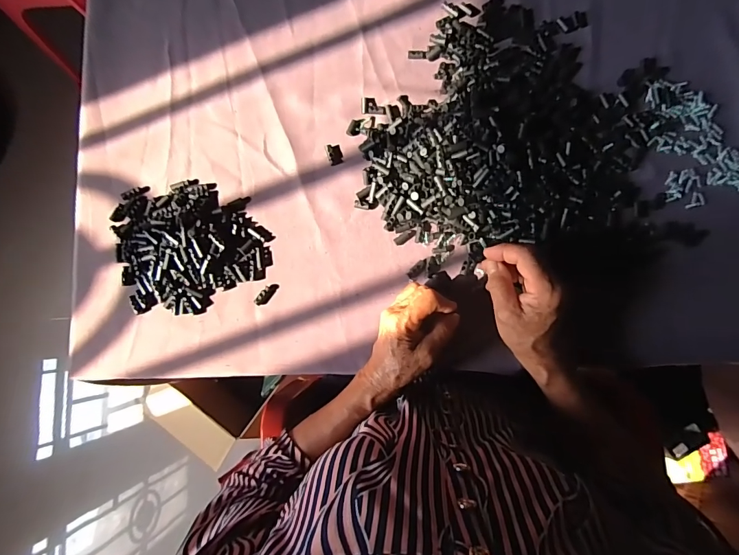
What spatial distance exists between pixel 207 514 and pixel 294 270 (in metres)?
0.258

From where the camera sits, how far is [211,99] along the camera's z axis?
49.9 centimetres

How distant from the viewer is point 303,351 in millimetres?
455

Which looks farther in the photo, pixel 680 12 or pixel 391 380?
pixel 680 12

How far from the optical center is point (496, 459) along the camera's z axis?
0.293m

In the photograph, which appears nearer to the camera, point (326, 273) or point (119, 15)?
point (326, 273)

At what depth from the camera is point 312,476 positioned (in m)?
0.303

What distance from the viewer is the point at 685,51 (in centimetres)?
45.2

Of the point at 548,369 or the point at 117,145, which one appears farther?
the point at 117,145

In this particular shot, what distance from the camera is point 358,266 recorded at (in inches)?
18.06

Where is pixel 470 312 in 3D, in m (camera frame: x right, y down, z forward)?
(0.115, 0.040, 0.446)

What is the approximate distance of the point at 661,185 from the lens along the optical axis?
1.425ft

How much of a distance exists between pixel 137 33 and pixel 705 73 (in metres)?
0.692

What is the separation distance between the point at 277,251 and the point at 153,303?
0.166 meters

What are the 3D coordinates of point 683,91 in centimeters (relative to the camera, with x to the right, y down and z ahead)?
(35.3, -20.9, 43.9)

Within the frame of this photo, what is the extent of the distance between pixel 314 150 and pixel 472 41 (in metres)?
0.227

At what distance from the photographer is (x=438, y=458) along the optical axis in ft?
0.953

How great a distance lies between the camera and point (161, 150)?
0.498 metres

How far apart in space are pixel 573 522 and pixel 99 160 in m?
0.620

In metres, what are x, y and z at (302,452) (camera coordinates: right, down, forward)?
(-0.068, 0.178, 0.395)

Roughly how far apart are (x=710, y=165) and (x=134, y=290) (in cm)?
68.3

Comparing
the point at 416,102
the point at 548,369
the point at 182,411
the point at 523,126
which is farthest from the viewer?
the point at 182,411

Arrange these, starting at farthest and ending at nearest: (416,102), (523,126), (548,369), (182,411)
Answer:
1. (182,411)
2. (416,102)
3. (523,126)
4. (548,369)
